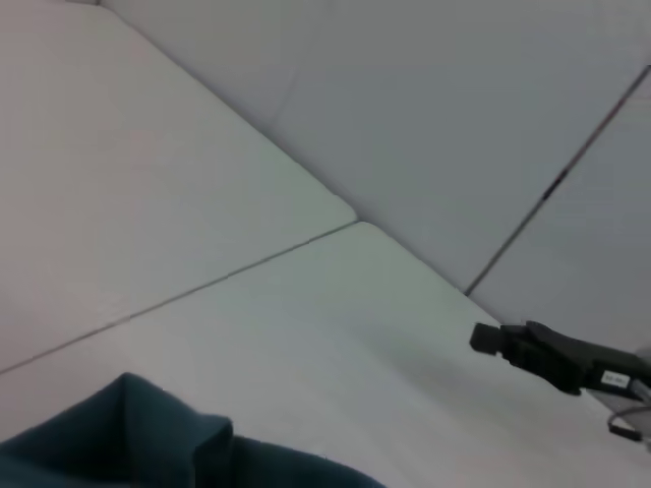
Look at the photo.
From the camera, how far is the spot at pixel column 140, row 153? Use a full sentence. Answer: The camera depth at the spot at pixel column 140, row 153 is 718 mm.
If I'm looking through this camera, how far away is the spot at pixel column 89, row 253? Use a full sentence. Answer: The spot at pixel column 89, row 253 is at a depth of 551 mm.
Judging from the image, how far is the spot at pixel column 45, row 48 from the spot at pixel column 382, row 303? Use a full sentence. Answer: The distance separating the spot at pixel column 45, row 48 and the spot at pixel column 382, row 303 is roughly 543 mm.
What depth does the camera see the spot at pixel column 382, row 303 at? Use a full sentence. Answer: The camera depth at the spot at pixel column 382, row 303 is 702 mm.
